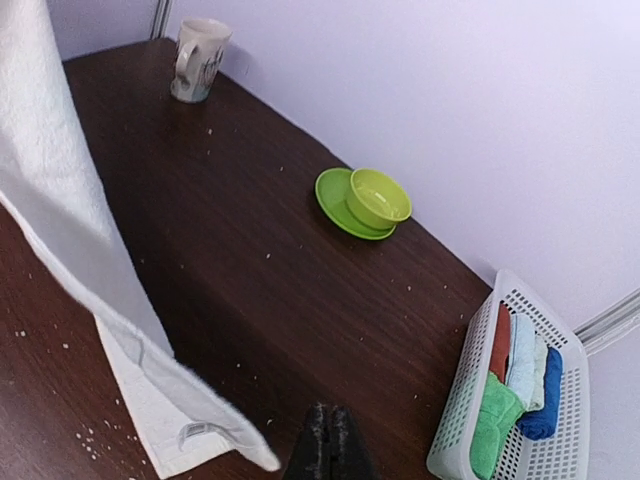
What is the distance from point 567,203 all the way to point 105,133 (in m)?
0.746

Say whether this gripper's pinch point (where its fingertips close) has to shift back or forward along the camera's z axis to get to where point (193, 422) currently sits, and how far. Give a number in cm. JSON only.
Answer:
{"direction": "forward", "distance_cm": 17.8}

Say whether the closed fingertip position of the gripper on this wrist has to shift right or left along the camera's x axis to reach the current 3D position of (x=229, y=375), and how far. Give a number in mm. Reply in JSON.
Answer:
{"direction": "left", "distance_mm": 99}

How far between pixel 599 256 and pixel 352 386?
1.611 ft

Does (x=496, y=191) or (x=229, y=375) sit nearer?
(x=229, y=375)

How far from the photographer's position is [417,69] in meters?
0.490

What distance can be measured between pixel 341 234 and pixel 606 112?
1.531ft

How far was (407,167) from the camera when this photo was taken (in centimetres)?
58.6

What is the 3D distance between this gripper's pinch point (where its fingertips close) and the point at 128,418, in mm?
262

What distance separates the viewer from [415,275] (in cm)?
53.7

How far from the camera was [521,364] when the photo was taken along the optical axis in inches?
16.10

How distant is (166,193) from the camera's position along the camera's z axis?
0.416 m

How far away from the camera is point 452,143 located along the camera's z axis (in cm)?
52.4

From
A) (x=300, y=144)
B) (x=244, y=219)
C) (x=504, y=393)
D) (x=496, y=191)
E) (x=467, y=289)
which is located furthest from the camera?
(x=300, y=144)

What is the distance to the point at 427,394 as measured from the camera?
40.6cm

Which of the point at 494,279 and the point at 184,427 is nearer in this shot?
the point at 184,427

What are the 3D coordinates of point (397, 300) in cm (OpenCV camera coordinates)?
(10.6, 9.2, 48.5)

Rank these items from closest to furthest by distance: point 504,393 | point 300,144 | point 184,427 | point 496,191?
point 184,427 < point 504,393 < point 496,191 < point 300,144

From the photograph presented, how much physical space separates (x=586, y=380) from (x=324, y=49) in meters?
0.735

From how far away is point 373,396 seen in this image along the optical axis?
37.3cm

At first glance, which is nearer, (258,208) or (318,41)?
(258,208)

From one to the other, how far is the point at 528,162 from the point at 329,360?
0.429m

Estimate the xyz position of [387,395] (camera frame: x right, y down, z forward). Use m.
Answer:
(0.077, 0.193, 0.381)

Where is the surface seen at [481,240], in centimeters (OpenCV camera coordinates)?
(28.9, 0.5, 58.3)

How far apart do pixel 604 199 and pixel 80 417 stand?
2.455ft

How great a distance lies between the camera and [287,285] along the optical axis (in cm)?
41.8

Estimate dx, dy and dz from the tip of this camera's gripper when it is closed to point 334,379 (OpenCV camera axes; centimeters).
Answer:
(0.9, 10.8, 27.4)
